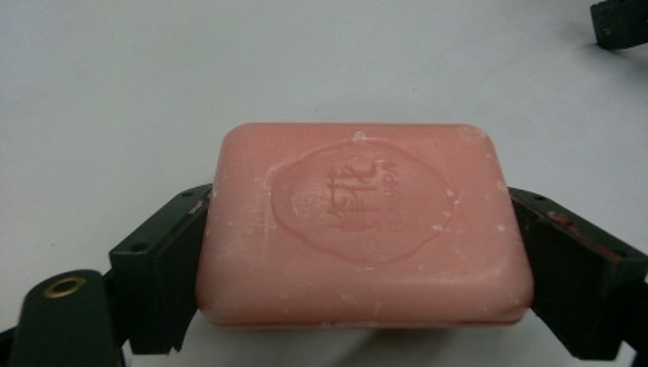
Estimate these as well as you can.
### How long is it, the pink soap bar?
7.2 cm

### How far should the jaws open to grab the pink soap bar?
4.9 cm

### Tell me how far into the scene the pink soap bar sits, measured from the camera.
7.4 cm

